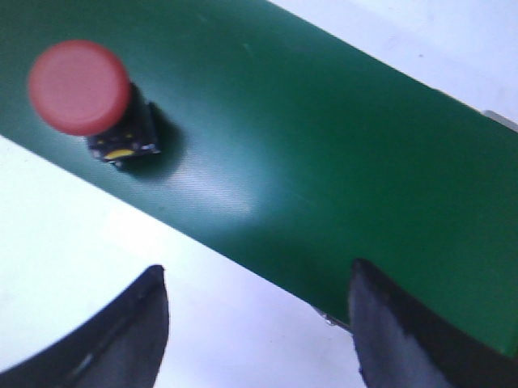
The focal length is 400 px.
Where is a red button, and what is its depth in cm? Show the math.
Location: (79, 88)
Edge pixels: (46, 121), (113, 54)
Apparent size = sqrt((113 - 46)^2 + (121 - 54)^2) = 95 px
Actual size ≈ 2.8 cm
Depth = focal length * actual size / apparent size = 400 * 2.8 / 95 = 11.8 cm
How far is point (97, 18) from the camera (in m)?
0.233
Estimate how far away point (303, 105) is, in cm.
23.5
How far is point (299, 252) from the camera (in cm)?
22.7
